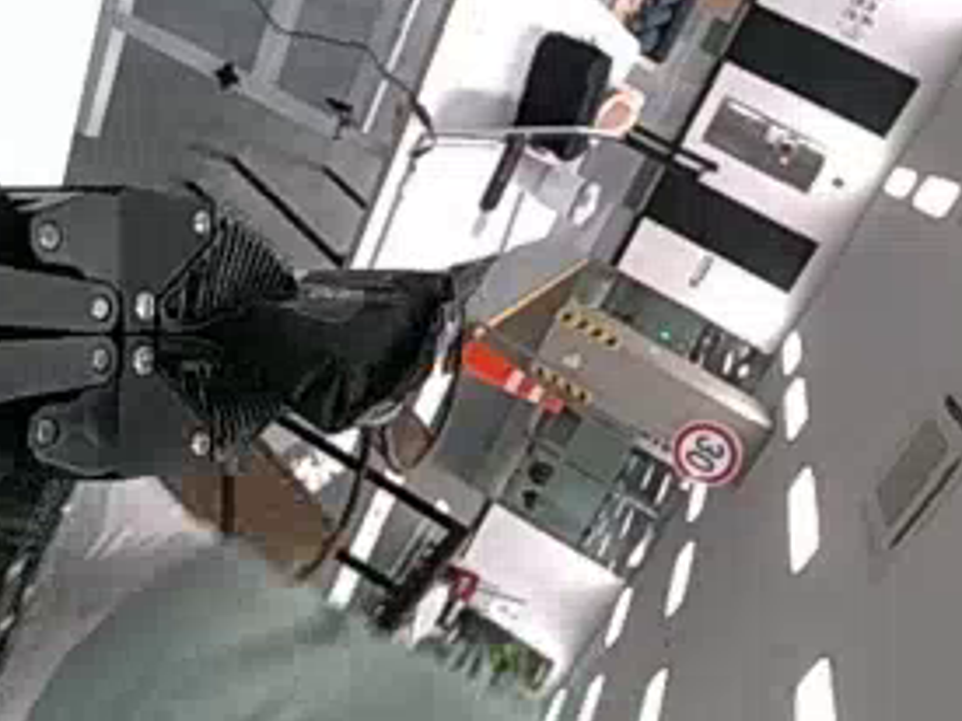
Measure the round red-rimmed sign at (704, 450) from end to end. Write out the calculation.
Actual size ≈ 39.9 cm
Edge pixels: (677, 444), (738, 459)
Apparent size = √((738 - 677)² + (459 - 444)²) = 63 px
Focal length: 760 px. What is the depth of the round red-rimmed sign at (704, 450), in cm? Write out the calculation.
Depth = focal length · actual size / apparent size = 760 · 39.9 / 63 = 481.3 cm
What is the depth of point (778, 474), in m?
6.433
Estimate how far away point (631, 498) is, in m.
9.070
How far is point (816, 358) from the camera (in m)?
7.449
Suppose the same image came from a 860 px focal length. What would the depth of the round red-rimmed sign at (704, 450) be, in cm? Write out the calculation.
Depth = focal length · actual size / apparent size = 860 · 39.9 / 63 = 544.7 cm
